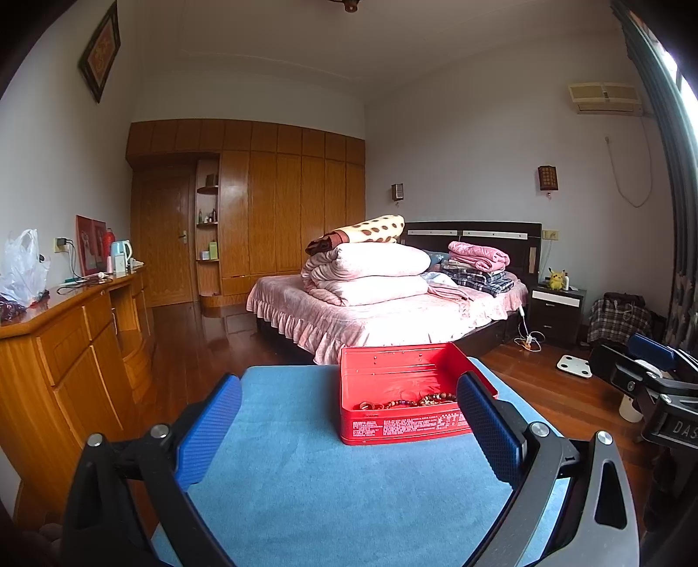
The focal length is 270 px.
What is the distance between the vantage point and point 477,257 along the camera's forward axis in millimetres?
1787

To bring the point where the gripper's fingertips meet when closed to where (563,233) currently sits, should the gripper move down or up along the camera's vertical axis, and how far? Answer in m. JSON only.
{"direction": "up", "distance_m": 0.623}

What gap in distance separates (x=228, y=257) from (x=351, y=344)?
263.2 cm

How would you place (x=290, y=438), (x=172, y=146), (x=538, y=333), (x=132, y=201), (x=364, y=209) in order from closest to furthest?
1. (x=290, y=438)
2. (x=538, y=333)
3. (x=172, y=146)
4. (x=132, y=201)
5. (x=364, y=209)

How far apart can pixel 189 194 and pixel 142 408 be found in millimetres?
3117

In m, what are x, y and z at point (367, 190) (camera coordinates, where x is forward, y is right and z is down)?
(4.057, 0.300, -1.712)

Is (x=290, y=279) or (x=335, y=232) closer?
(x=335, y=232)

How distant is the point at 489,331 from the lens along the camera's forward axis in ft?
5.55

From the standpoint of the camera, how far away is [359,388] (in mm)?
515

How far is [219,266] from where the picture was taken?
10.277 ft

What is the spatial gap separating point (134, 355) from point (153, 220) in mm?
2705

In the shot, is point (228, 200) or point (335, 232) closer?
point (335, 232)

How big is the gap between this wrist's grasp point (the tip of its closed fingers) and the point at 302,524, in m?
0.24

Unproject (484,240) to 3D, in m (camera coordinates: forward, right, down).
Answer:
(2.540, 1.431, -0.600)

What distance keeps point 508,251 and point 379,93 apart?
3.27m

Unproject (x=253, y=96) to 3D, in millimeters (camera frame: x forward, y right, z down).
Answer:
(2795, -1340, -2819)

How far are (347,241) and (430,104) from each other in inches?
114.02

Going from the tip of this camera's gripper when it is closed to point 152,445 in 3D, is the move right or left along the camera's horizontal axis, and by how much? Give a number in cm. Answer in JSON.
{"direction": "left", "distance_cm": 5.9}

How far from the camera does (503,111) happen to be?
2006mm

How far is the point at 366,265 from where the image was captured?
1332 millimetres

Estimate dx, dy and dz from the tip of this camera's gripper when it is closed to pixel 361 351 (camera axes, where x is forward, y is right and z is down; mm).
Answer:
(429, 28, 80)

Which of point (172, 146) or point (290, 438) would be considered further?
point (172, 146)

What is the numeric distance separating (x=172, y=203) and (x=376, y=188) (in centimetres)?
304.2

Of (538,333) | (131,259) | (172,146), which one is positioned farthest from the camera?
(172,146)

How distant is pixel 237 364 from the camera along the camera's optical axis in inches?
67.53

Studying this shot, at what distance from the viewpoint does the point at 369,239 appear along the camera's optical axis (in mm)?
1386

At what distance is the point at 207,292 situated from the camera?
10.707ft
